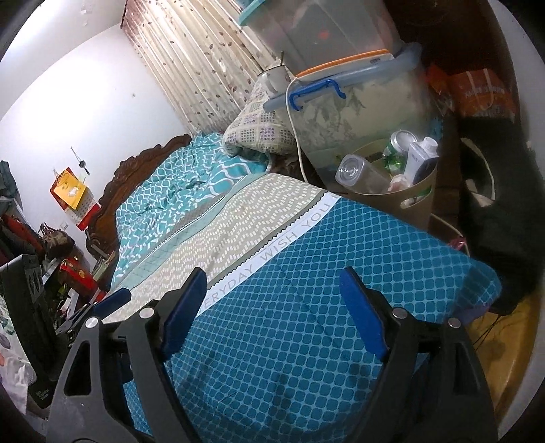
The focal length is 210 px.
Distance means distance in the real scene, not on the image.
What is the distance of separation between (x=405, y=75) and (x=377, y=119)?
0.447 feet

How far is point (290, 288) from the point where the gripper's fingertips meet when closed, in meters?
0.141

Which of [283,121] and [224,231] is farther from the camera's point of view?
[283,121]

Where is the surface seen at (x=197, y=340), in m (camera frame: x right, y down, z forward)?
(-0.112, 0.182, 0.261)

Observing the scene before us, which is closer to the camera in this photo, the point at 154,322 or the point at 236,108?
the point at 154,322

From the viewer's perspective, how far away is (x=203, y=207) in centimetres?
69.3

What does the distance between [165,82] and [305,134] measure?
230.7 cm

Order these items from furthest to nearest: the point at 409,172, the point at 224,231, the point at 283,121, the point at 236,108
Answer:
the point at 236,108
the point at 283,121
the point at 224,231
the point at 409,172

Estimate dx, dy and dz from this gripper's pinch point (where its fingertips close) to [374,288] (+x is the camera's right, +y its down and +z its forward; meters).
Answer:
(0.108, 0.036, 0.064)

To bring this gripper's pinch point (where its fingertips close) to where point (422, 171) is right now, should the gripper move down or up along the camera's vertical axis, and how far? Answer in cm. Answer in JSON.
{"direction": "up", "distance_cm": 11.9}

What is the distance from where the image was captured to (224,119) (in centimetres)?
180.0

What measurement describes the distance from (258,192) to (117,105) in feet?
8.135

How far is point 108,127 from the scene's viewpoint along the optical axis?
1.682 meters

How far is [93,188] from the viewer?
5.521ft

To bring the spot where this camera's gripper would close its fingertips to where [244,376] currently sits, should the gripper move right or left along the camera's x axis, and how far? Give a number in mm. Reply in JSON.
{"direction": "left", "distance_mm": 32}

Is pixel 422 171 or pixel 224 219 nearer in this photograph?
pixel 422 171

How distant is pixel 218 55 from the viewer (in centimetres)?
123.5

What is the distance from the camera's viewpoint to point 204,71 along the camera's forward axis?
4.681ft

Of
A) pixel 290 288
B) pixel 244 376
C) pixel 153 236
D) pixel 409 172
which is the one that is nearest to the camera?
pixel 244 376

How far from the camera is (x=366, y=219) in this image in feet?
0.878

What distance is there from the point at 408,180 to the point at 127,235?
1467 millimetres

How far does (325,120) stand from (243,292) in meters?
0.462

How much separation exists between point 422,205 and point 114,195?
250.9 centimetres

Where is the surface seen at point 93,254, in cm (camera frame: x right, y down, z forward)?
(-198.9, 39.3, 168.7)

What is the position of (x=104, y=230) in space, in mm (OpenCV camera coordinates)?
(-1826, 127, 1752)

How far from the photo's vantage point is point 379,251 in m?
0.222

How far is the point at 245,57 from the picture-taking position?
1129 mm
